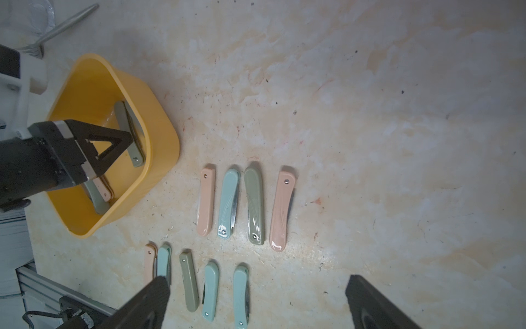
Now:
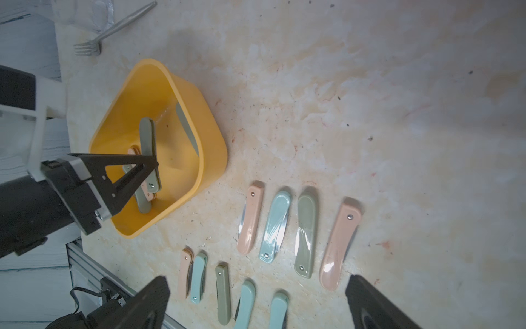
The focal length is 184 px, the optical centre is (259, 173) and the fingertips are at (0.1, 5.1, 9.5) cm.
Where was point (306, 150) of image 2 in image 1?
[247, 129]
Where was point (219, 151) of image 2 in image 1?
[169, 138]
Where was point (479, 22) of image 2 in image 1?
[357, 13]
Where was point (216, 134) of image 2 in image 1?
[164, 122]
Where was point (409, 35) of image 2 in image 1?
[311, 25]
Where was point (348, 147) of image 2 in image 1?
[279, 122]
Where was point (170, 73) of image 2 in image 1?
[111, 66]
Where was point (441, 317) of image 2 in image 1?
[365, 254]
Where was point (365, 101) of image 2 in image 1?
[287, 81]
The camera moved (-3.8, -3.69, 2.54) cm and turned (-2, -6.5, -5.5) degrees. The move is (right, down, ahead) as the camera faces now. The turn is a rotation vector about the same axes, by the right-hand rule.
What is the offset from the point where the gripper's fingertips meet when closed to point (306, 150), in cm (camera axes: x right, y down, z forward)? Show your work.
In image 1: (247, 129)
Lens distortion: small
With the camera's turn undone = (247, 129) rotated by (2, 6.5, 5.5) degrees = (272, 122)
Parallax in x = 272 − 306 = -34 px
Pixels from centre = 272 − 259 = 13 px
Depth = (focal length × move right − pixels from centre × move ahead) / parallax = (184 × (-3.8) − 13 × 2.54) / (-34) = (-699.2 − 33.02) / (-34) = -732.22 / (-34) = 21.5 cm
Right of the camera ≈ 5.5 cm
Down from the camera ≈ -2.5 cm
From the fingertips = (right, down, depth) − fingertips = (5.5, -2.5, 21.5) − (0.1, 5.1, 9.5) = (5.4, -7.6, 12.0) cm
Would closing now pinch that exact spot? no
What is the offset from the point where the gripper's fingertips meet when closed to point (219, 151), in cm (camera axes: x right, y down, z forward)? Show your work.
In image 1: (169, 138)
Lens distortion: small
With the camera's turn undone = (169, 138) rotated by (2, 6.5, 5.5) degrees = (197, 126)
Parallax in y = 126 − 151 = -25 px
Pixels from centre = 126 − 173 = -47 px
Depth = (focal length × move down − pixels from centre × move ahead) / parallax = (184 × (-3.69) − (-47) × 2.54) / (-25) = (-678.96 − (-119.38)) / (-25) = -559.58 / (-25) = 22.4 cm
Right of the camera ≈ -4.9 cm
Down from the camera ≈ -2.5 cm
From the fingertips = (right, down, depth) − fingertips = (-4.9, -2.5, 22.4) − (0.1, 5.1, 9.5) = (-5.0, -7.6, 12.9) cm
Would closing now pinch that exact spot? no
